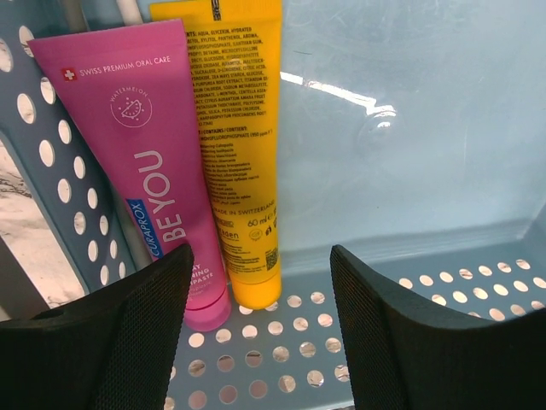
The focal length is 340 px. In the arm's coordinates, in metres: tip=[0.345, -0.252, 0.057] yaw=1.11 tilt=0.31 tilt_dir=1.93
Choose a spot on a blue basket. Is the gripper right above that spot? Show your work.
Blue basket: pixel (412, 164)
Where the gripper would land: (256, 237)
Gap right in the image ≈ 0.091 m
Gap up in the image ≈ 0.015 m
Image right, in the arm's axes = (cos(yaw), sin(yaw)) = (cos(1.11), sin(1.11)) = (0.445, 0.896)
Image up, in the arm's axes = (-sin(yaw), cos(yaw)) = (-0.896, 0.445)
Move = gap right × image right + gap up × image up = 0.091 × (0.445, 0.896) + 0.015 × (-0.896, 0.445) = (0.027, 0.088) m
Target = tip + move = (0.345, -0.252) + (0.027, 0.088) = (0.372, -0.164) m
Length of the move = √(0.027² + 0.088²) = 0.092 m
Lined up (within 0.02 m)? 0.092 ≥ 0.02, so no
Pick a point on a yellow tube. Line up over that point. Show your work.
Yellow tube: pixel (234, 34)
Where the gripper would land: (256, 237)
Gap right in the image ≈ -0.002 m
Gap up in the image ≈ 0.084 m
Image right, in the arm's axes = (cos(yaw), sin(yaw)) = (cos(1.11), sin(1.11)) = (0.445, 0.896)
Image up, in the arm's axes = (-sin(yaw), cos(yaw)) = (-0.896, 0.445)
Move = gap right × image right + gap up × image up = -0.002 × (0.445, 0.896) + 0.084 × (-0.896, 0.445) = (-0.076, 0.036) m
Target = tip + move = (0.345, -0.252) + (-0.076, 0.036) = (0.269, -0.216) m
Length of the move = √((-0.076)² + 0.036²) = 0.084 m
Lined up to begin with (within 0.02 m)? 0.084 ≥ 0.02, so no
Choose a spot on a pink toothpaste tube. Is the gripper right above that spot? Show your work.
Pink toothpaste tube: pixel (120, 80)
Where the gripper would land: (256, 237)
Gap right in the image ≈ -0.041 m
Gap up in the image ≈ 0.074 m
Image right, in the arm's axes = (cos(yaw), sin(yaw)) = (cos(1.11), sin(1.11)) = (0.445, 0.896)
Image up, in the arm's axes = (-sin(yaw), cos(yaw)) = (-0.896, 0.445)
Move = gap right × image right + gap up × image up = -0.041 × (0.445, 0.896) + 0.074 × (-0.896, 0.445) = (-0.085, -0.004) m
Target = tip + move = (0.345, -0.252) + (-0.085, -0.004) = (0.260, -0.256) m
Length of the move = √((-0.085)² + (-0.004)²) = 0.085 m
Lined up (within 0.02 m)? 0.085 ≥ 0.02, so no
